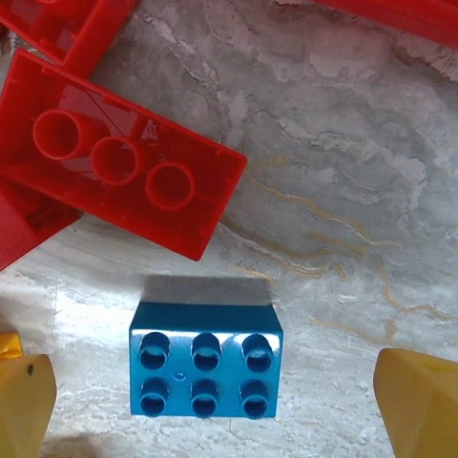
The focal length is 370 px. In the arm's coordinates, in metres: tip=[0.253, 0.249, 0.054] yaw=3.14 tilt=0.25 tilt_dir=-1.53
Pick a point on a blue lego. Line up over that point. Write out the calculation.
Blue lego: at (204, 362)
Where the gripper would land: (215, 332)
Gap right in the image ~ -0.004 m
Gap up in the image ~ -0.009 m
Image right, in the arm's axes = (cos(yaw), sin(yaw)) = (cos(3.14), sin(3.14)) = (-1.000, 0.002)
Image up, in the arm's axes = (-sin(yaw), cos(yaw)) = (-0.002, -1.000)
Move = gap right * image right + gap up * image up = -0.004 * (-1.000, 0.002) + (-0.009) * (-0.002, -1.000) = (0.004, 0.009) m
New position = tip + move = (0.253, 0.249) + (0.004, 0.009) = (0.257, 0.258) m
Distance to move = sqrt(0.004**2 + 0.009**2) = 0.010 m
Lined up to begin with (within 0.02 m)? 0.010 < 0.02, so yes
